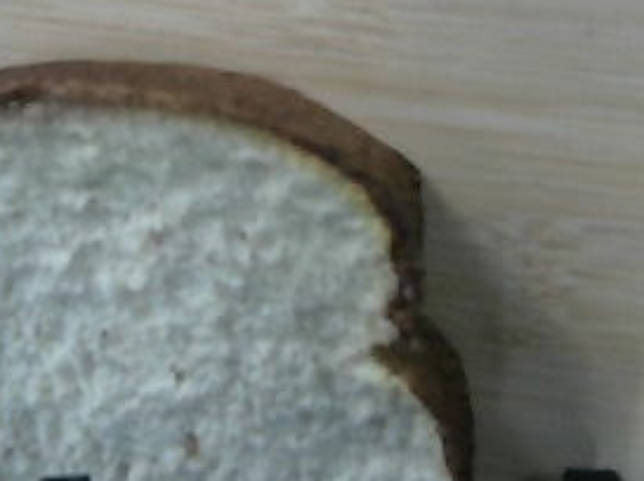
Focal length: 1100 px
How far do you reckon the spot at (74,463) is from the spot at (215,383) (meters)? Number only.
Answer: 0.025
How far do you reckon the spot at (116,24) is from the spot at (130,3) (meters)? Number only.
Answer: 0.004
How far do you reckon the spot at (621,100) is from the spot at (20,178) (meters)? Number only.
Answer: 0.075
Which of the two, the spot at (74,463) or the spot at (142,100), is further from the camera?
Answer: spot at (74,463)
